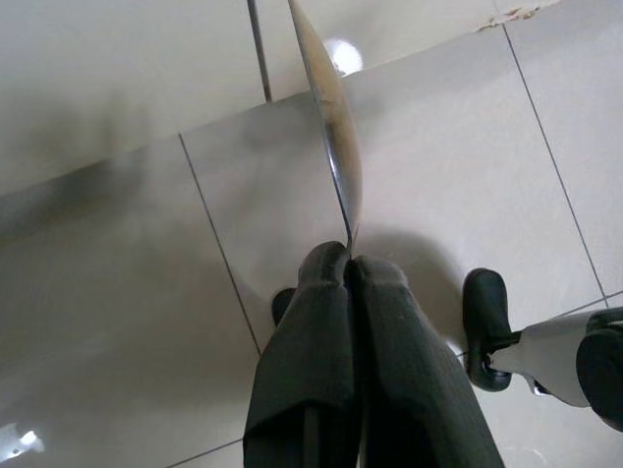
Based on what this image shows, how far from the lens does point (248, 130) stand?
656mm

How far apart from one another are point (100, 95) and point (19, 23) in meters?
0.132

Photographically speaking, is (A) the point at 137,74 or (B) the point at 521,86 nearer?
(A) the point at 137,74

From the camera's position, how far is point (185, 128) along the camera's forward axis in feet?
1.857

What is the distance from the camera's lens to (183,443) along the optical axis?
66.1 centimetres

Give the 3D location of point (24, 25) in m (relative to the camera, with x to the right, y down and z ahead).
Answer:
(-0.191, -0.139, 0.263)

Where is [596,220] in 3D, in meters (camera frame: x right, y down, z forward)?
(0.499, -0.023, 0.688)

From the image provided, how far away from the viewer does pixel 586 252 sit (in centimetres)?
68.7

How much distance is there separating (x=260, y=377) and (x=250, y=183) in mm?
611

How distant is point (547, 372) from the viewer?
0.441 meters

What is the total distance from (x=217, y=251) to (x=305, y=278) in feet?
1.941

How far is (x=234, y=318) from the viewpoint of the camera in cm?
65.7

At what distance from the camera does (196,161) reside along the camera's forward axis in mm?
658

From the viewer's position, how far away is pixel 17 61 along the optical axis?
29.7 cm

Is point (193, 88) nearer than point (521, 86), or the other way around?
point (193, 88)

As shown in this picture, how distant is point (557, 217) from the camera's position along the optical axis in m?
0.686

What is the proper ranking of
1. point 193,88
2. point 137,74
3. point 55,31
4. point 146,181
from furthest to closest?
point 146,181 > point 193,88 > point 137,74 > point 55,31

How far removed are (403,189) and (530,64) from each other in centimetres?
31.5

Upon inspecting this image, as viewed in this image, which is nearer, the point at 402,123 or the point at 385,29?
the point at 385,29

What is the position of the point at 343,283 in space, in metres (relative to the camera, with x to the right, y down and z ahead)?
(0.006, 0.010, 0.081)

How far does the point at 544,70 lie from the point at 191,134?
620 mm

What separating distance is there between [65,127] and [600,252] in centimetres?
82.9

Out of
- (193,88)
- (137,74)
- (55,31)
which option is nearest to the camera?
(55,31)
